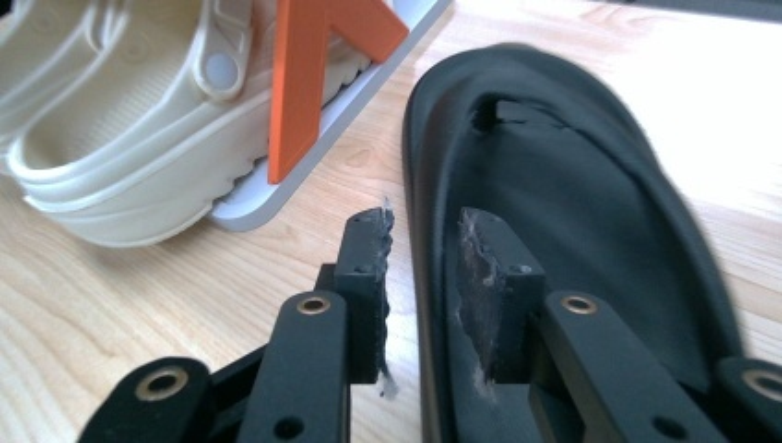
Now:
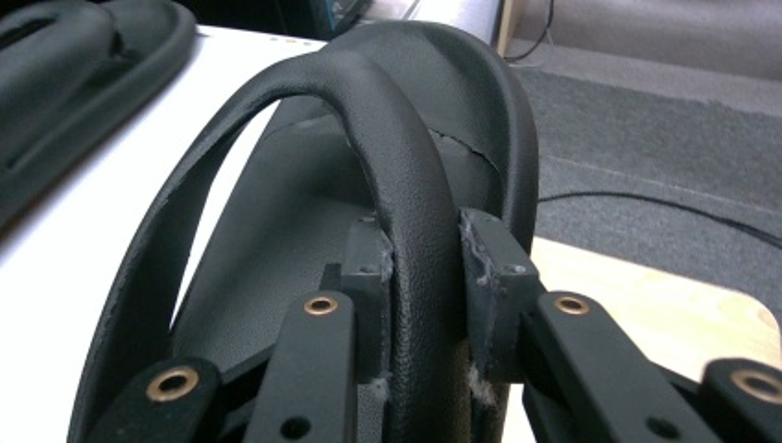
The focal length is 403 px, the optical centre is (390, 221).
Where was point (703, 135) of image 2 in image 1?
out of view
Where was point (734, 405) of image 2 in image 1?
on the gripper
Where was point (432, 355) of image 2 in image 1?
moved
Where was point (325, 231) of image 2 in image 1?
out of view
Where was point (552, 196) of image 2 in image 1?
hidden
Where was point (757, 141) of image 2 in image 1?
out of view
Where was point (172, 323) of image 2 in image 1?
out of view
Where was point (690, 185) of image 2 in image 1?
out of view
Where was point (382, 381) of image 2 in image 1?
moved
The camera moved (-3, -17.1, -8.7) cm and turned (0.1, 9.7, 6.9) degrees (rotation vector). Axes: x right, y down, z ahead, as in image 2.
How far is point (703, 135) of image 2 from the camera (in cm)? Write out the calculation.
Same point in image 1: out of view, so can't triangulate
Estimated depth ≈ 121.1 cm
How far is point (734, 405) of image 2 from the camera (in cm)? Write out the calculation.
Same point in image 1: it moves with the camera, so can't triangulate
Estimated depth ≈ 5.7 cm
